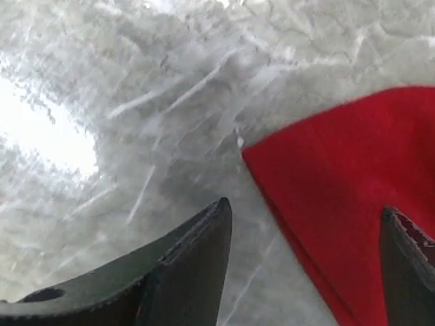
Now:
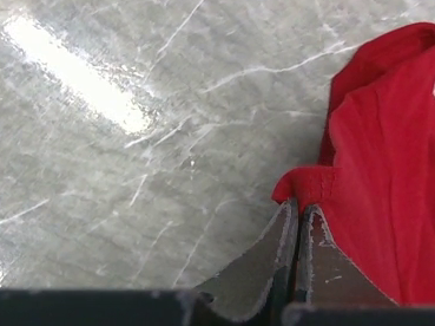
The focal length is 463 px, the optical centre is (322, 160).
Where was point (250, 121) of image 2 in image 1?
[352, 57]
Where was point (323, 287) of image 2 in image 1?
on the gripper
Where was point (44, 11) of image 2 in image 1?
out of view
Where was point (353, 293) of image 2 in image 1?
on the gripper
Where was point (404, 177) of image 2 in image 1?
out of view
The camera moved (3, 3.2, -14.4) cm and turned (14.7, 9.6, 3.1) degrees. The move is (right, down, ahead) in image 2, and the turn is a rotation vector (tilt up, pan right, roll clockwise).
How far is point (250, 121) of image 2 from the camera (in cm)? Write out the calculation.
Same point in image 1: (352, 57)
Lens distortion: small
Without the rotation = (352, 57) rotated by (-14.7, -9.6, -3.1) degrees = (272, 178)
Shift in y = 178 - 121 = 57 px
Pixels from centre = 178 - 160 = 18 px
Depth = (focal length * move down - pixels from centre * move ahead) / shift = (463 * 3.2 - 18 * (-14.4)) / 57 = (1481.6 - (-259.2)) / 57 = 1740.8 / 57 = 30.5 cm
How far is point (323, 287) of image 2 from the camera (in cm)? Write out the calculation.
Same point in image 1: it moves with the camera, so can't triangulate
Estimated depth: about 8.2 cm
